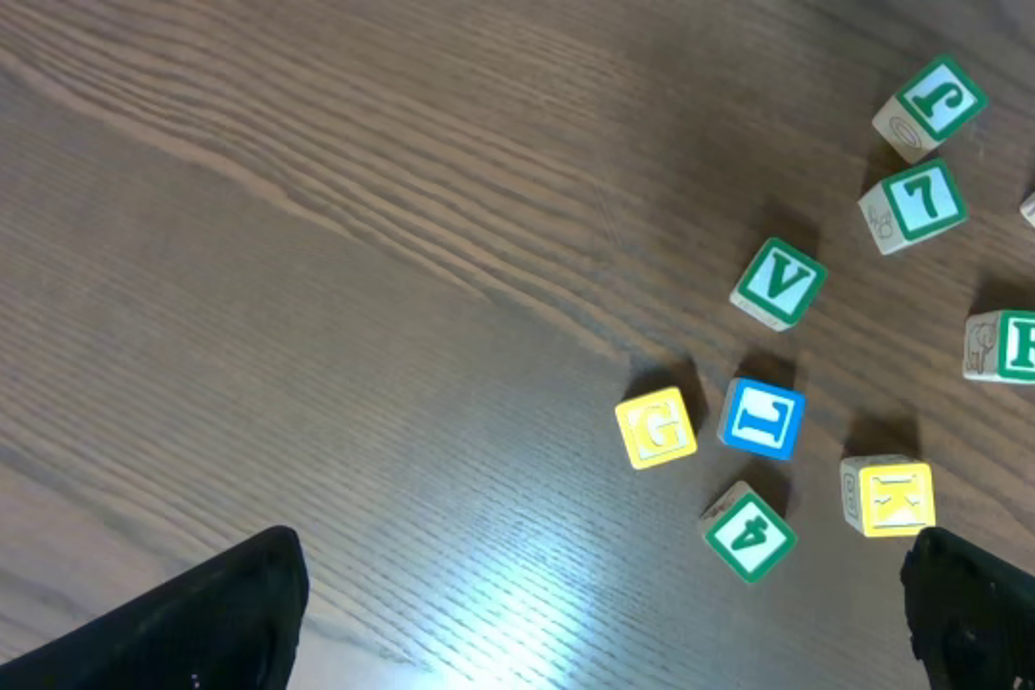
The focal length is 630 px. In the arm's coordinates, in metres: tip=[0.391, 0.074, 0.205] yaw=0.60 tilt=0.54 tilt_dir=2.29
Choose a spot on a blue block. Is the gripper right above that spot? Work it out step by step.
Blue block: pixel (761, 413)
Where the gripper would land: (624, 453)
Offset right in the picture ≈ 0.060 m
Offset up in the picture ≈ 0.018 m
Picture right, in the arm's axes = (cos(yaw), sin(yaw)) = (cos(0.60), sin(0.60)) = (0.825, 0.565)
Picture up, in the arm's axes = (-sin(yaw), cos(yaw)) = (-0.565, 0.825)
Move = offset right × picture right + offset up × picture up = 0.060 × (0.825, 0.565) + 0.018 × (-0.565, 0.825) = (0.039, 0.049) m
New position = tip + move = (0.391, 0.074) + (0.039, 0.049) = (0.430, 0.123) m
Distance to move = √(0.039² + 0.049²) = 0.063 m
Lined up (within 0.02 m)? 0.063 ≥ 0.02, so no
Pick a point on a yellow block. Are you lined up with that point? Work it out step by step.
Yellow block: pixel (652, 414)
Where the gripper would land: (624, 453)
Offset right in the picture ≈ 0.013 m
Offset up in the picture ≈ 0.017 m
Picture right, in the arm's axes = (cos(yaw), sin(yaw)) = (cos(0.60), sin(0.60)) = (0.825, 0.565)
Picture up, in the arm's axes = (-sin(yaw), cos(yaw)) = (-0.565, 0.825)
Move = offset right × picture right + offset up × picture up = 0.013 × (0.825, 0.565) + 0.017 × (-0.565, 0.825) = (0.001, 0.021) m
New position = tip + move = (0.391, 0.074) + (0.001, 0.021) = (0.392, 0.095) m
Distance to move = √(0.001² + 0.021²) = 0.021 m
Lined up (within 0.02 m)? 0.021 ≥ 0.02, so no
